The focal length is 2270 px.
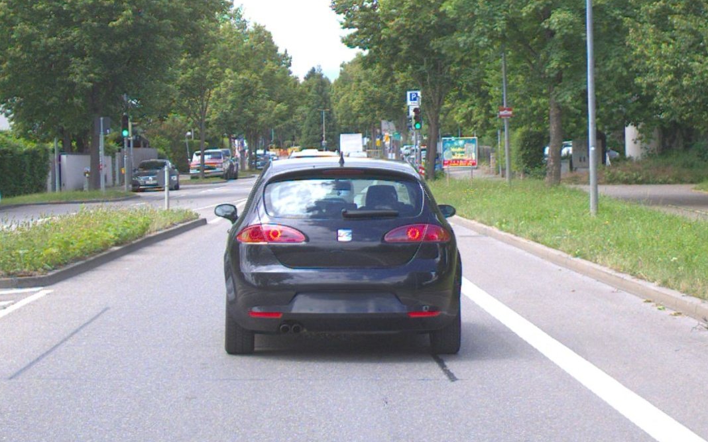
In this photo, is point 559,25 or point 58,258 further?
point 559,25

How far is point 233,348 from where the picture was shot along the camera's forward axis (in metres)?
17.1

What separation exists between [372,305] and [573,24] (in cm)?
4670

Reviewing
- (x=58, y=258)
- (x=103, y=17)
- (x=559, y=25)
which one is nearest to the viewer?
(x=58, y=258)

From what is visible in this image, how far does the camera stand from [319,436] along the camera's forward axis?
11.9m

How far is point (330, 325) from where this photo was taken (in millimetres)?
15453

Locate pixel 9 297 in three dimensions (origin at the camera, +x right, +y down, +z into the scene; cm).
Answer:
(-345, 76, 2269)

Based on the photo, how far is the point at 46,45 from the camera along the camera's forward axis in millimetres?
78564

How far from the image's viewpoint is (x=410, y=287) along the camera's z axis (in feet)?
51.0

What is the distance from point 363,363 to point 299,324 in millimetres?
710

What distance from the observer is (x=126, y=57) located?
258ft

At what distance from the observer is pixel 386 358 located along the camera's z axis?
1612cm

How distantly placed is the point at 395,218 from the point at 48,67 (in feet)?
210

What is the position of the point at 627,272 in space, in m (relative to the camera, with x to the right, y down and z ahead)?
(3.07, 0.57, 25.56)

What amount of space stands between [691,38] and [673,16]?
0.91m

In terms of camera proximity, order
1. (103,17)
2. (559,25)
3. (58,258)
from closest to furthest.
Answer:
(58,258)
(559,25)
(103,17)

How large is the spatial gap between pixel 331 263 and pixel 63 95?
64.6m

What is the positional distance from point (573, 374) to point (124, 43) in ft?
209

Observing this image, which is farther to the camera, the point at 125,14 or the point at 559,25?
the point at 125,14

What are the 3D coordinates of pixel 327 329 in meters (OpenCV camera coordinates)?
(-0.18, 0.73, 15.40)

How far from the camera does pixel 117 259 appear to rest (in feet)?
94.0

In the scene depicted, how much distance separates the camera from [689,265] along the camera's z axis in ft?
77.6
